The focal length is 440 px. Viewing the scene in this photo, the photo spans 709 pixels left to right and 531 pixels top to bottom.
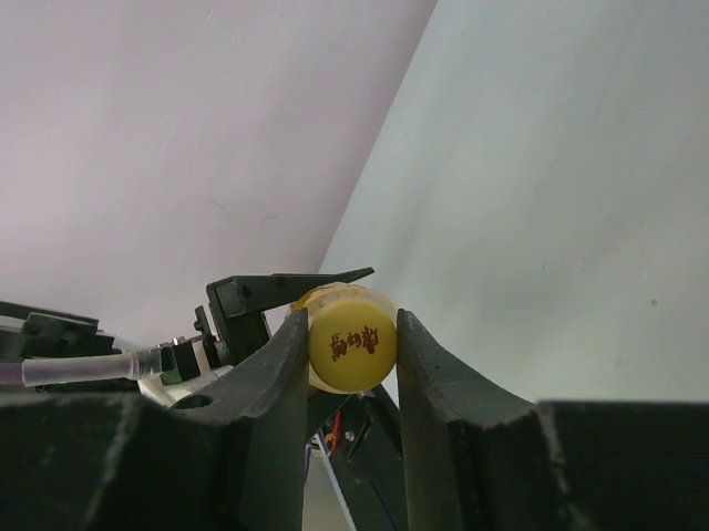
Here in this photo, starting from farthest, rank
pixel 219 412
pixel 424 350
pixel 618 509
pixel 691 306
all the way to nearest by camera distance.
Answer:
pixel 691 306
pixel 424 350
pixel 219 412
pixel 618 509

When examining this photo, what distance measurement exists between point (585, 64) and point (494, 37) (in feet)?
0.600

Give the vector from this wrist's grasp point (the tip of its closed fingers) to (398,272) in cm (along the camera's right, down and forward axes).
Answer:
(5.7, -1.1, 47.1)

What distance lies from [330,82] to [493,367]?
591 millimetres

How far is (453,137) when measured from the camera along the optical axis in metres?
0.592

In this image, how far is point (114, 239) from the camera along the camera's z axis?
752mm

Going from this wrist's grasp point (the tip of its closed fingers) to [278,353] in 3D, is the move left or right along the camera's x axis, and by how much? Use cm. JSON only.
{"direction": "left", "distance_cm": 1.8}

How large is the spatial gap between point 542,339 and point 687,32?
27.9cm

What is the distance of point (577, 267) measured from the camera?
37.8 centimetres

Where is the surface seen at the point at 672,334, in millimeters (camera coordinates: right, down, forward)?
(220, 47, 301)

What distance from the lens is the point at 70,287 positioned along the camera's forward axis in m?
0.754

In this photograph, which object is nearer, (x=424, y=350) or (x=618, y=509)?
(x=618, y=509)

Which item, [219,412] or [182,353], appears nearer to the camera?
[219,412]

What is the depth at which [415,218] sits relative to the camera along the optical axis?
0.618 m

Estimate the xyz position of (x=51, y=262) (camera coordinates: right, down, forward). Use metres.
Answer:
(-0.524, -0.009, 0.729)

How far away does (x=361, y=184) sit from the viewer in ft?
2.632

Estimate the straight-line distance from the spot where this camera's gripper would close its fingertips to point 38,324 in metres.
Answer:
0.261

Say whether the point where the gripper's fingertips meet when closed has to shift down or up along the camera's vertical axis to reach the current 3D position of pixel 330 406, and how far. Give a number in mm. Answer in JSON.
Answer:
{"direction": "down", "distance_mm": 71}

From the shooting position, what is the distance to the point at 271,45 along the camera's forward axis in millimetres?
727

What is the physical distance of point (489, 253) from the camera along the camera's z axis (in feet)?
1.564

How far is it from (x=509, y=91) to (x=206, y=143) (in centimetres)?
50.1

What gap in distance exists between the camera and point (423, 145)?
653mm

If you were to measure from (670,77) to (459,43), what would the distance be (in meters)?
0.359

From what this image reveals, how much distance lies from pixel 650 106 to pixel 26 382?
470mm

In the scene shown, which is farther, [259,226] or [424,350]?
[259,226]

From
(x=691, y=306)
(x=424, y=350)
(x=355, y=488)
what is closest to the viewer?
(x=424, y=350)

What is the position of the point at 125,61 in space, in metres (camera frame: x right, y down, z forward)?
(-0.361, -0.320, 0.662)
